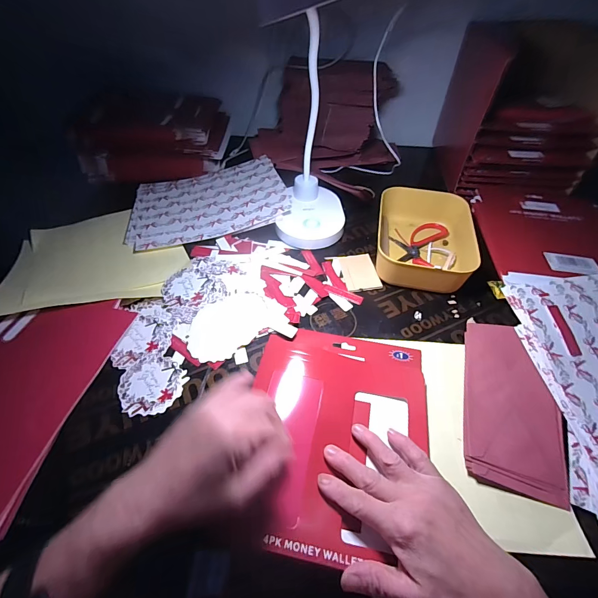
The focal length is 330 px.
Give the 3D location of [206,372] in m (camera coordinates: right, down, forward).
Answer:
(-0.111, 0.088, 0.397)

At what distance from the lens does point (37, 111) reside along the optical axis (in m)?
0.578

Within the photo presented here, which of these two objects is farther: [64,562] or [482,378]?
[482,378]

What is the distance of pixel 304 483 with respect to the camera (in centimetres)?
31.7

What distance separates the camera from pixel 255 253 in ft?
1.725

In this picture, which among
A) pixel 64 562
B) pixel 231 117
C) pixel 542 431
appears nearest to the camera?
pixel 64 562

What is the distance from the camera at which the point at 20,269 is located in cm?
49.0

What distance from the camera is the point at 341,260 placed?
525mm

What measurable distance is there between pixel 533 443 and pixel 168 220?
1.970ft

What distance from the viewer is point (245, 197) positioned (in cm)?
59.8

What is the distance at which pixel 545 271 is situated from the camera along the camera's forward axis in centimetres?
46.8

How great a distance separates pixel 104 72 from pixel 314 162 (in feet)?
1.448

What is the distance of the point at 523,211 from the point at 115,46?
2.663 ft

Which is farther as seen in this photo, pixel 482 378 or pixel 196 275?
pixel 196 275

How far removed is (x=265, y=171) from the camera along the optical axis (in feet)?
2.089

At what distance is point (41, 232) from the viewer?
0.573m

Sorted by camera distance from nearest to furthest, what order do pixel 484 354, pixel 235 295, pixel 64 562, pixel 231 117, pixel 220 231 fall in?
pixel 64 562 < pixel 484 354 < pixel 235 295 < pixel 220 231 < pixel 231 117

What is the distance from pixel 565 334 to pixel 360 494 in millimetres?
295

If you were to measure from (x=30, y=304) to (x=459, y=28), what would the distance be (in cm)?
87.4

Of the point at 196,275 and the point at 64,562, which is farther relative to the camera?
the point at 196,275

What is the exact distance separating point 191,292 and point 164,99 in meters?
0.523

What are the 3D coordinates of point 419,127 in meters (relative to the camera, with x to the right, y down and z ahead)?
(0.285, -0.405, 0.781)

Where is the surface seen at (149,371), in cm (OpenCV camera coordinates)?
(-18.0, 8.7, 39.6)
